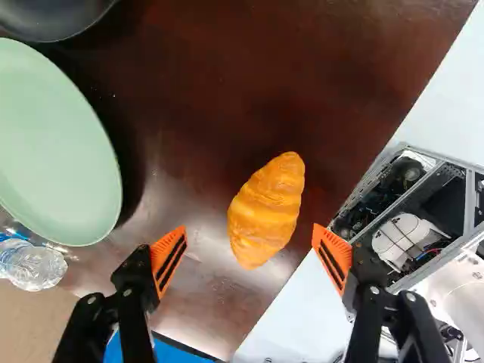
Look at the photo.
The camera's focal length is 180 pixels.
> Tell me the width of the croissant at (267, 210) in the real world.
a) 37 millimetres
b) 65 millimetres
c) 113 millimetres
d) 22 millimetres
b
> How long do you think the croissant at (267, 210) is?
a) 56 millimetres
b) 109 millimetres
b
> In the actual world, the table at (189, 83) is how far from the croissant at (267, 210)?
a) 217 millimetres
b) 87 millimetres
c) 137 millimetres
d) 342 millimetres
c
